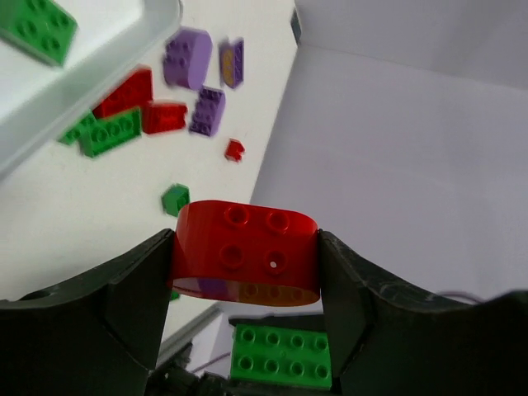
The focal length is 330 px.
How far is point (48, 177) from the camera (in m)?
0.258
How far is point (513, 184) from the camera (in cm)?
71.7
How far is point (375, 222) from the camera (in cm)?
79.2
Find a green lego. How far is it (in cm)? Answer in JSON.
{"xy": [281, 356], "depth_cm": 20.2}
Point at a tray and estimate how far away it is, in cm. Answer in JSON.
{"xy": [44, 98], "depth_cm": 22.1}
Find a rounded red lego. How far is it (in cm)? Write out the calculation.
Location: (242, 253)
Edges: (175, 245), (316, 261)
Size in pixels = √((316 − 175)² + (261 − 245)²) = 142 px
Physical size ≈ 5.7 cm
Distance = focal length × physical size ÷ size in pixels = 330 × 5.7 ÷ 142 = 13.2 cm
